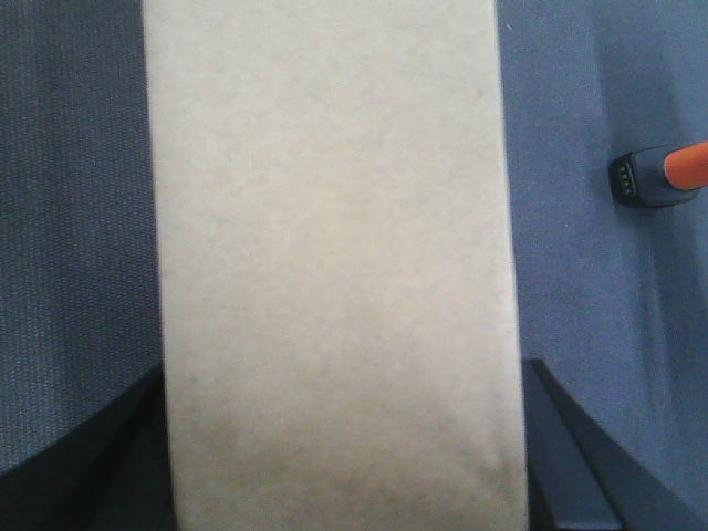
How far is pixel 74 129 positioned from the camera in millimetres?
215

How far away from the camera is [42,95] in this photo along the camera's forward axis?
218 mm

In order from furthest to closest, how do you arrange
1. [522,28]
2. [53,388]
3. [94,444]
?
[522,28], [53,388], [94,444]

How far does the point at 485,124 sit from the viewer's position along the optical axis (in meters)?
0.076

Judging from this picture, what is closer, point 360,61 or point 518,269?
point 360,61

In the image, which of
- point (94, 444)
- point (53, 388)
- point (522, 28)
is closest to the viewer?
point (94, 444)

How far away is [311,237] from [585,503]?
0.047 meters

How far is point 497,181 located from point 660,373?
1.326ft

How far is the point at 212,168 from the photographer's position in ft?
0.247

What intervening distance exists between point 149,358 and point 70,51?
5.28 inches

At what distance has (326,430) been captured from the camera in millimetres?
74

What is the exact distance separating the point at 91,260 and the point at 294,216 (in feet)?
0.575

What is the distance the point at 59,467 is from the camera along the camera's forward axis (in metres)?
0.065

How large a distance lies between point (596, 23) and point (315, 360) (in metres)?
0.360

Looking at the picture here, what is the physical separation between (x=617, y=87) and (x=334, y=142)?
0.358 metres

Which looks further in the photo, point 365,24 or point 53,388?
point 53,388

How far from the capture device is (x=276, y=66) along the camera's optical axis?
0.248ft

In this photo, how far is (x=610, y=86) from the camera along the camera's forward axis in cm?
36.2

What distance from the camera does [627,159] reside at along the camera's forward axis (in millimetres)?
381

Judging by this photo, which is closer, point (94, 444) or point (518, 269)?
point (94, 444)

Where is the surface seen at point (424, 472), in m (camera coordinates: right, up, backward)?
(0.011, -0.031, -0.073)

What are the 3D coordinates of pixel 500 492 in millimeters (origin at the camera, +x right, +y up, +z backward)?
(21, -33, -73)

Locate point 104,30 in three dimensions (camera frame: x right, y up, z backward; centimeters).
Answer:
(-9.9, 8.8, -22.9)
